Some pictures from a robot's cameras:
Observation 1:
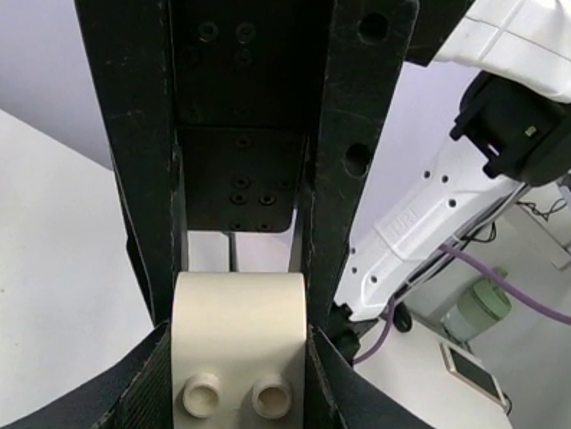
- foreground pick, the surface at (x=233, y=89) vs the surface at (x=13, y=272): the surface at (x=233, y=89)
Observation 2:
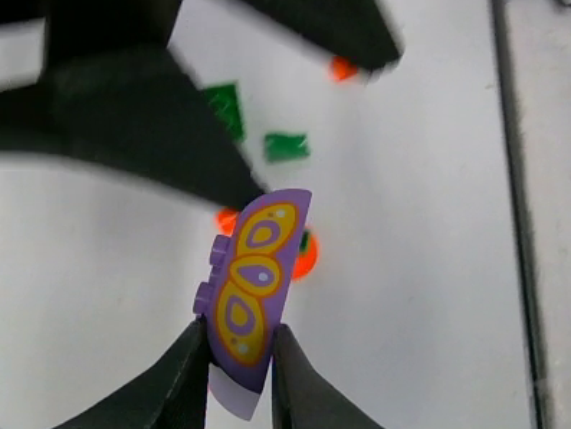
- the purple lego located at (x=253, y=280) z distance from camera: 14 cm
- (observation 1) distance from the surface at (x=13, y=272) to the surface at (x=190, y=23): 45 cm
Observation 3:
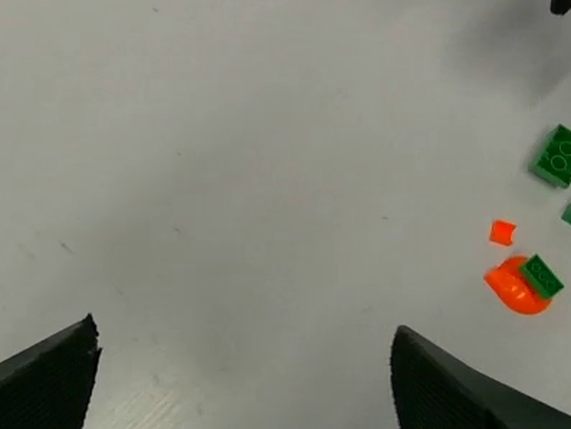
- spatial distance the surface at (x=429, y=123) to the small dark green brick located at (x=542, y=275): 16 cm
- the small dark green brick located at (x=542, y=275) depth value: 42 cm
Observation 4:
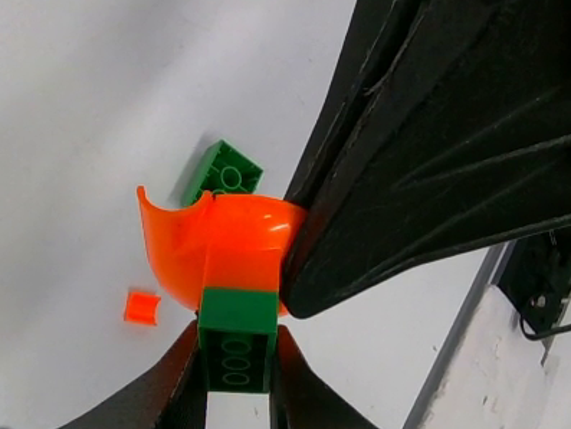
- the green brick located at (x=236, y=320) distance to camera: 11 cm
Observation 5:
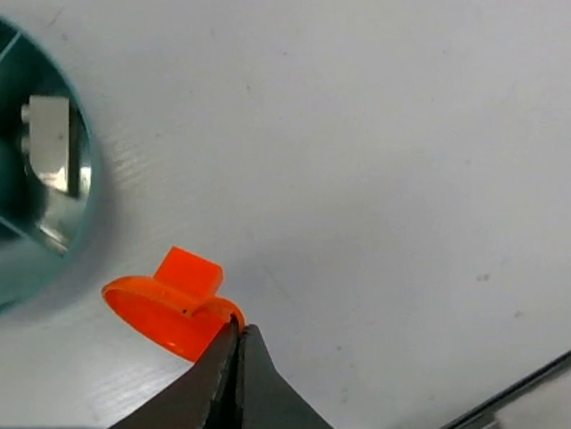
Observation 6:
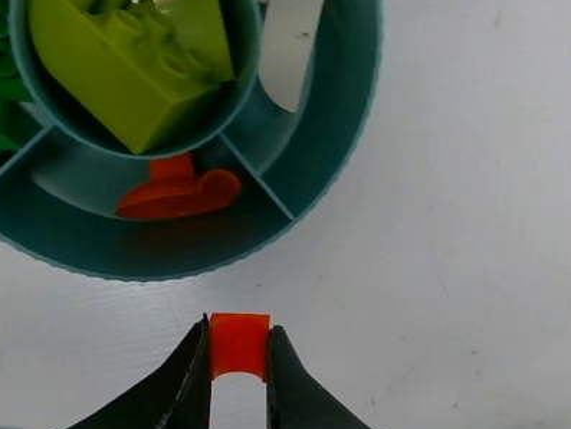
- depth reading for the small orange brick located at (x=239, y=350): 14 cm
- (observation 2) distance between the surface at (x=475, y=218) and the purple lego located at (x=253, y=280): 31 cm
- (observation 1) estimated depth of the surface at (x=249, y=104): 17 cm
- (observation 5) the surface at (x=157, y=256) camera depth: 35 cm
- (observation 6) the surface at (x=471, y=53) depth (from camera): 29 cm
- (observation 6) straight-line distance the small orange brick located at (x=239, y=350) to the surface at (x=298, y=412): 6 cm
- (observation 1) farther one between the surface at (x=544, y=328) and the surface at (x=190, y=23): the surface at (x=544, y=328)
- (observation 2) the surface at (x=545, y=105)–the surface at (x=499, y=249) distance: 13 cm
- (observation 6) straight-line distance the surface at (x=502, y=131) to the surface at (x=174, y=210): 18 cm
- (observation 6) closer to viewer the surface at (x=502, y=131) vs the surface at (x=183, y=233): the surface at (x=183, y=233)
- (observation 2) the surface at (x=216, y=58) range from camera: 46 cm
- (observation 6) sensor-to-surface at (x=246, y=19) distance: 16 cm
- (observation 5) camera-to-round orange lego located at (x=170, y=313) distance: 15 cm
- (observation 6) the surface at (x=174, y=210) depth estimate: 22 cm
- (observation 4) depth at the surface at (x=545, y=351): 50 cm
